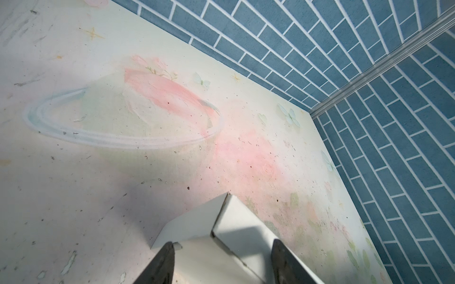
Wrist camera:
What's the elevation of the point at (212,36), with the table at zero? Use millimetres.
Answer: ~31 mm
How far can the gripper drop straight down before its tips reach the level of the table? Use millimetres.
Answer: ~121 mm
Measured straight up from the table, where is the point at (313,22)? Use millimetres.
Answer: ~199 mm
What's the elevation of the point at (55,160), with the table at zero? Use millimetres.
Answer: ~0 mm
